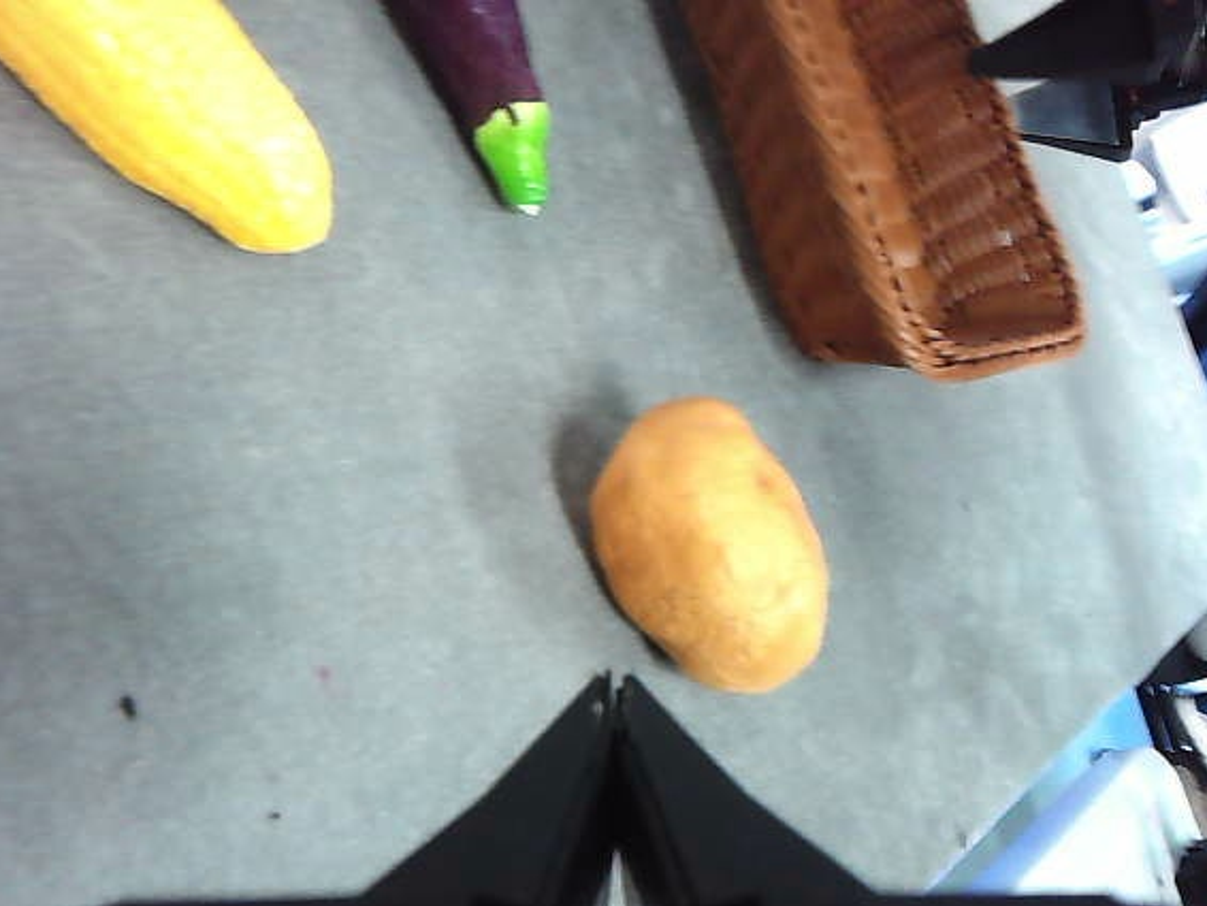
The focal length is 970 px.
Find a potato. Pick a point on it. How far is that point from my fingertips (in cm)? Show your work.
Where the fingertips would meet: pixel (612, 708), depth ≈ 13.3 cm
Potato: pixel (709, 544), depth ≈ 26.6 cm
Ahead = object depth - fingertip depth = 26.6 - 13.3 = 13.3 cm
Right of the fingertips ≈ 2.7 cm
Down from the fingertips ≈ -1.8 cm
Total distance = √(ahead² + right² + down²) = √(13.3² + 2.7² + (-1.8)²) = 13.7 cm
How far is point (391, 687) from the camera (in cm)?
23.9
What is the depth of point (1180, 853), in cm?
53.7
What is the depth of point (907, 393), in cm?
46.8
